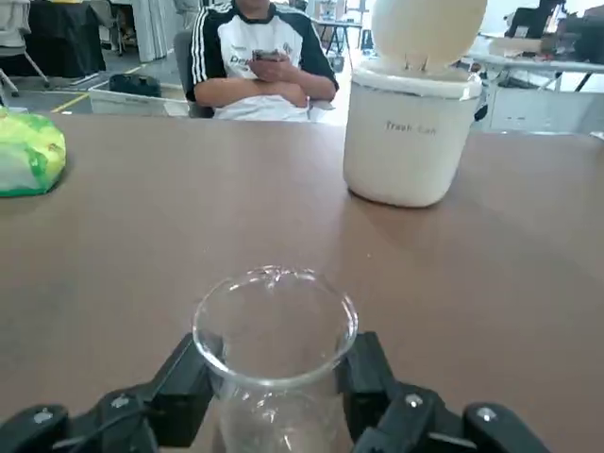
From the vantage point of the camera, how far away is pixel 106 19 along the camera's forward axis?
195.57 inches

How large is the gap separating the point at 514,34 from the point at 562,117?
593 mm

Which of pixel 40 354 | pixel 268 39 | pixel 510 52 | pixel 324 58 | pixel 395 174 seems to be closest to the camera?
pixel 40 354

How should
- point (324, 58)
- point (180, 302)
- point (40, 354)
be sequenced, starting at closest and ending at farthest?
point (40, 354), point (180, 302), point (324, 58)

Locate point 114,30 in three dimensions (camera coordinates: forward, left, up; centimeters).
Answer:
(528.5, 278.0, 292.2)

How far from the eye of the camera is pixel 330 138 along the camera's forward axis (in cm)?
60.7

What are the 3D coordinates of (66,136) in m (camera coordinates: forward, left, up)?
(0.540, 0.355, 0.140)

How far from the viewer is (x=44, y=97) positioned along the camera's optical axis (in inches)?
135.35

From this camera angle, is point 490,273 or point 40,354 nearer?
point 40,354

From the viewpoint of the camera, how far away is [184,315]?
252mm

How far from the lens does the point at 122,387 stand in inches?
7.98

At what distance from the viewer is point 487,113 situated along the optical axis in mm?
2249

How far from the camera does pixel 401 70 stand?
42.9 centimetres

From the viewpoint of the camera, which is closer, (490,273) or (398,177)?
(490,273)

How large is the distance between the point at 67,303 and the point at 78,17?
494.4 centimetres

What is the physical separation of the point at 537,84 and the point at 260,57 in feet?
13.30

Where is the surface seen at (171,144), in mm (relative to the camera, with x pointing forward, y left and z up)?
(535, 196, 126)

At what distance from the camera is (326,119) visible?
51.45 inches

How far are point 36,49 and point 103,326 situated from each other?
481.7 centimetres

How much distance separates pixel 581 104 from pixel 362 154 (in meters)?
2.48

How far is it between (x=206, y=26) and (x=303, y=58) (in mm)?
341

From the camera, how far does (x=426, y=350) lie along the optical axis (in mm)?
238
